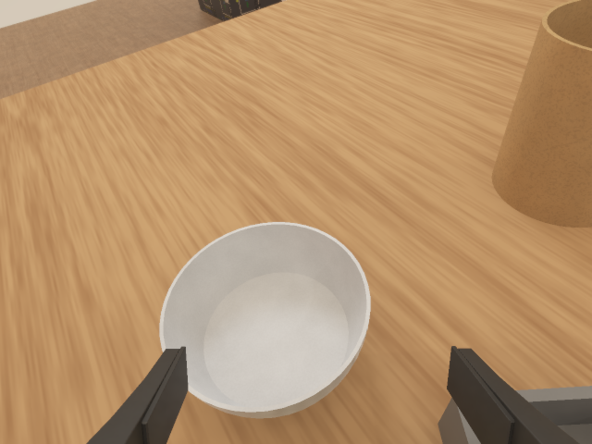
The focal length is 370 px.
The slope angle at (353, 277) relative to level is 80°.
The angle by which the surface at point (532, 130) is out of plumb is 1°.
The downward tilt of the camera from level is 46°.
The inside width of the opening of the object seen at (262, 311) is 10 cm.
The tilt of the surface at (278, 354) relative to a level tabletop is 0°.
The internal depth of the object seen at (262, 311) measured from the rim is 3 cm.
